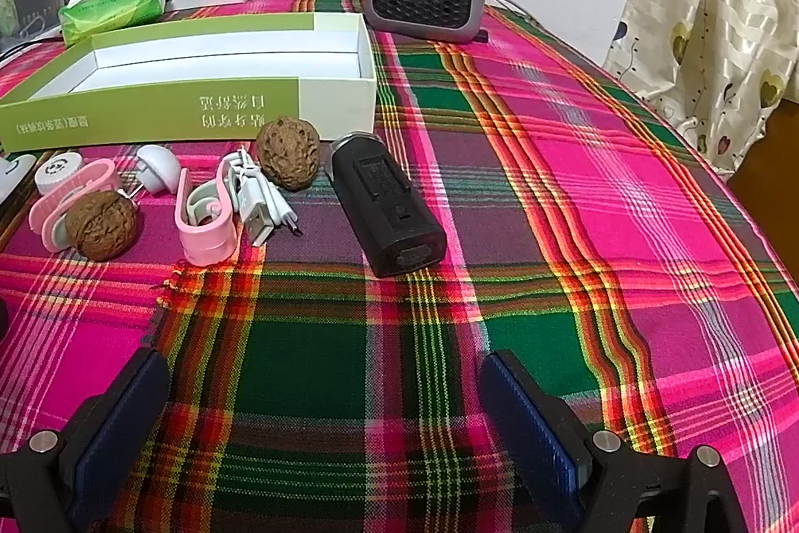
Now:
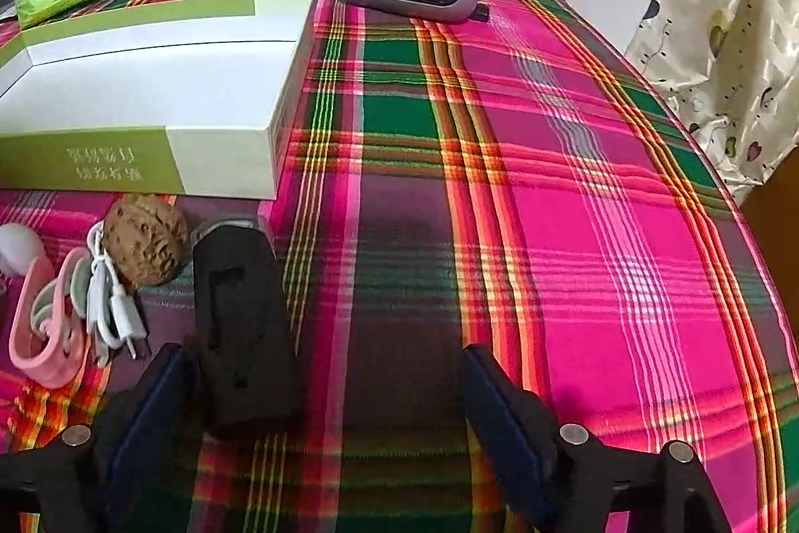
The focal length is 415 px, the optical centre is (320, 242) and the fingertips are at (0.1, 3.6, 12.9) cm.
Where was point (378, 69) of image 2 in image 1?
[415, 72]
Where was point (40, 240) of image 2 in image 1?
[177, 162]
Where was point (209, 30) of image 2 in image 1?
[274, 41]
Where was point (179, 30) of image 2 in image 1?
[247, 40]
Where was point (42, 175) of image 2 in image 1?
[156, 128]
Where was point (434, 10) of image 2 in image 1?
[447, 32]
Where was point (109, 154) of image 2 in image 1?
[240, 101]
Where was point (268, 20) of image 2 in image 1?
[326, 34]
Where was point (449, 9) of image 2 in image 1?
[459, 30]
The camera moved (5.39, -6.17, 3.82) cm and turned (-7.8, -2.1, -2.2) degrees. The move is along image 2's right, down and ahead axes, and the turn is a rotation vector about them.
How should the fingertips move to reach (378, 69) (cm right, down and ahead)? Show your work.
Same point in image 1: (415, 72)
Lens distortion: too large to triangulate
Depth ≈ 22.9 cm
Right of the camera ≈ 3.5 cm
Down from the camera ≈ -10.2 cm
Offset = (right, down, depth) − fingertips = (3.5, -10.2, 22.9) − (0.1, 3.6, 12.9) = (3.4, -13.8, 10.0) cm
Between the fingers? no
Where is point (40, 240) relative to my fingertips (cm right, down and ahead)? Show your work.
Same point in image 1: (177, 162)
Lens distortion: too large to triangulate
Depth ≈ 13.5 cm
Right of the camera ≈ -10.9 cm
Down from the camera ≈ -0.1 cm
Offset = (right, down, depth) − fingertips = (-10.9, -0.1, 13.5) − (0.1, 3.6, 12.9) = (-11.0, -3.7, 0.6) cm
Between the fingers? no
